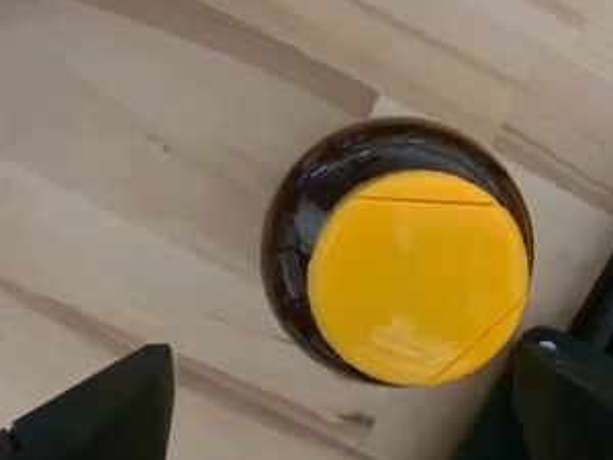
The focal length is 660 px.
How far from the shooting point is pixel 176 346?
0.924 ft

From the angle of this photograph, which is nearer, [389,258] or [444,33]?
[389,258]

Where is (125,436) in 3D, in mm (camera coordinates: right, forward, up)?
(-23, 81, -26)

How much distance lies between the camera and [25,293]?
278mm

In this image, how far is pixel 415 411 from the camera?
28.6 cm

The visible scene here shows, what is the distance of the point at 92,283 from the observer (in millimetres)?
278

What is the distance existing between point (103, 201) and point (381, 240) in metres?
0.17

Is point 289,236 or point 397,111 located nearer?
point 289,236

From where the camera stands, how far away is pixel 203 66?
26.8 centimetres

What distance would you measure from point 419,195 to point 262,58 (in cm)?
14.6

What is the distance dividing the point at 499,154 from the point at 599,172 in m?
0.04

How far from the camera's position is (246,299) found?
0.28 metres

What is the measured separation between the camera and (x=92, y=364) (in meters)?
0.28

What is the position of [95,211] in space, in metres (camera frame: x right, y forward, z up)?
(-0.088, 0.274, 0.008)

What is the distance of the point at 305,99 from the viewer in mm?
271

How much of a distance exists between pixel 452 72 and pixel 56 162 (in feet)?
0.54

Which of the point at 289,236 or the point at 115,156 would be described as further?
the point at 115,156

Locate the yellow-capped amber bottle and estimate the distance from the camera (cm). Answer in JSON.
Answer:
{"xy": [401, 262], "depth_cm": 14.2}
